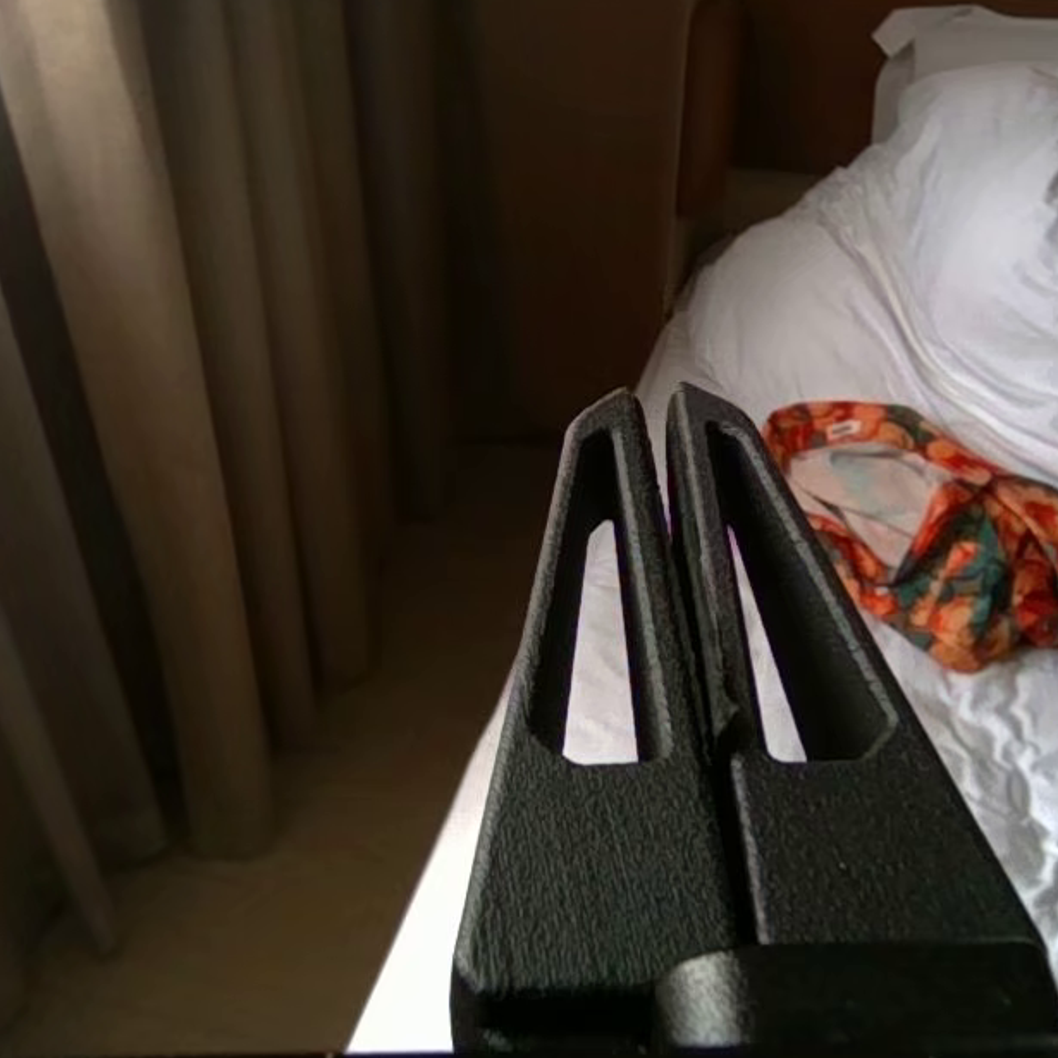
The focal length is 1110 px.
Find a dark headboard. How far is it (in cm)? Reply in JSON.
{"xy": [783, 52], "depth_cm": 173.9}
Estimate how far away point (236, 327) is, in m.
1.145
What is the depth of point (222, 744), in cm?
135.4
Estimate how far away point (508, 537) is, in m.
2.198
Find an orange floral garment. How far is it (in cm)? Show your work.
Pixel: (981, 563)
Endpoints: (898, 628), (988, 464)
Apparent size = √((988 - 898)² + (628 - 464)²) = 187 px
True size ≈ 19.3 cm
Depth = focal length · true size / apparent size = 1110 · 19.3 / 187 = 114.6 cm
